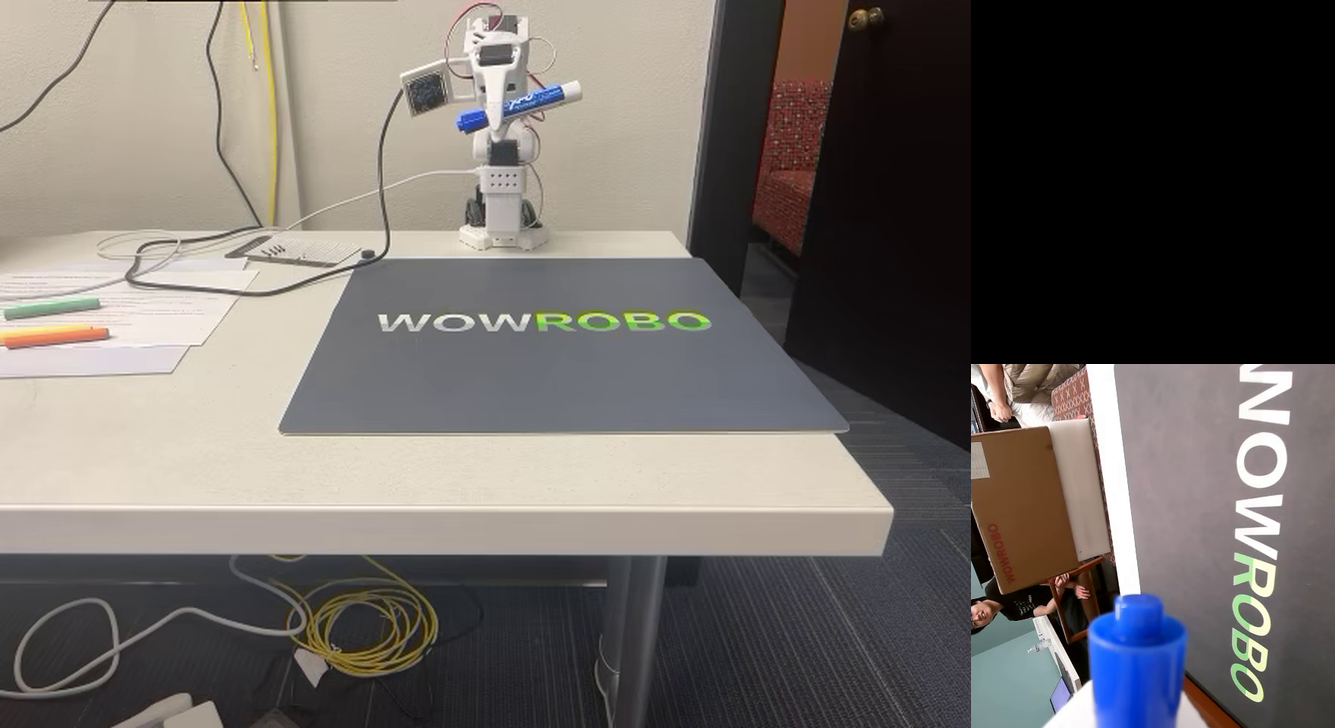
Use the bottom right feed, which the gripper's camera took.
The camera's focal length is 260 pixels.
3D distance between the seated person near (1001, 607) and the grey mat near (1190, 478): 199.5 cm
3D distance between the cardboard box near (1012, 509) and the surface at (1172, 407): 53.2 cm
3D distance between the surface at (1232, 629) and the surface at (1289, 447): 17.8 cm
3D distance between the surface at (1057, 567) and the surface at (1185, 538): 55.2 cm
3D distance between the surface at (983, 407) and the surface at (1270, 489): 221.3 cm
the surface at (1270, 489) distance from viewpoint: 20.0 cm
